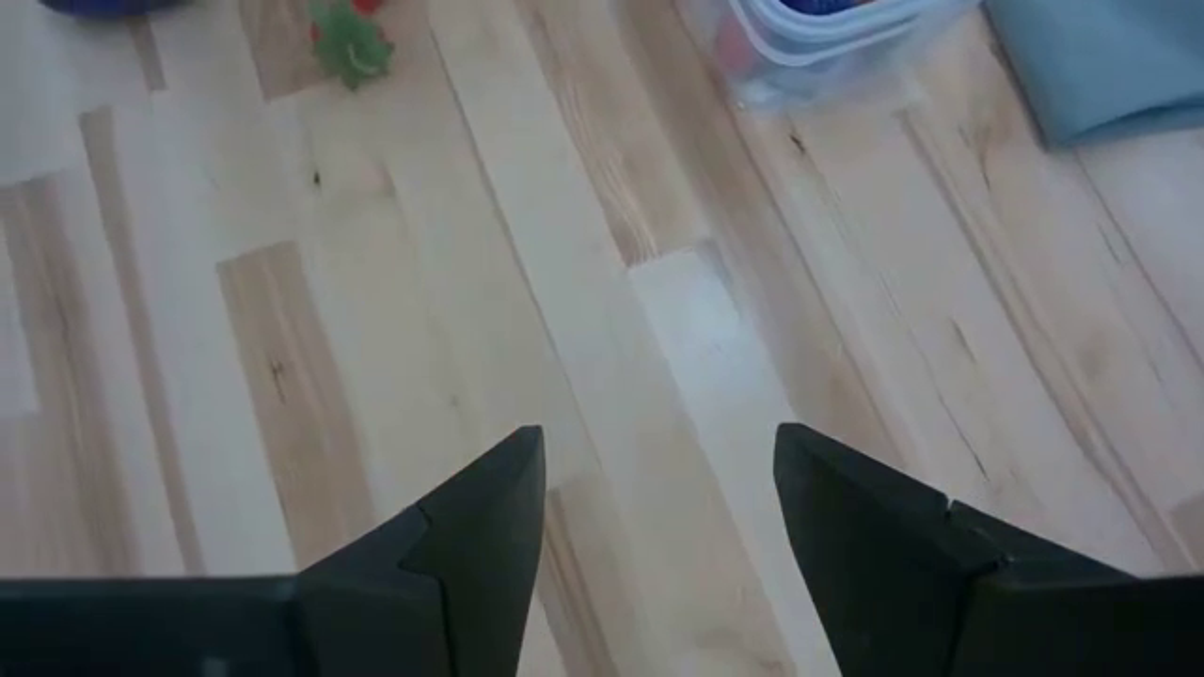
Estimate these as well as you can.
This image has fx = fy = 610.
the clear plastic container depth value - 236 mm.
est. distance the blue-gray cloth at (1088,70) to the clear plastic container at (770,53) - 178 mm.
